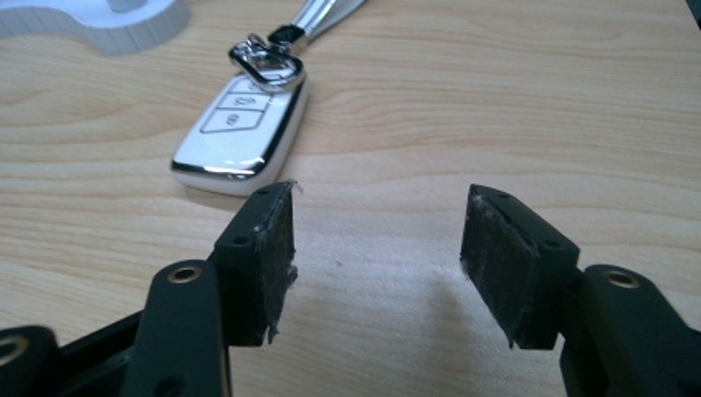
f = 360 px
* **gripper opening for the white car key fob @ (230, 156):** 1.5in
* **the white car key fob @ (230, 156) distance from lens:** 5.2in
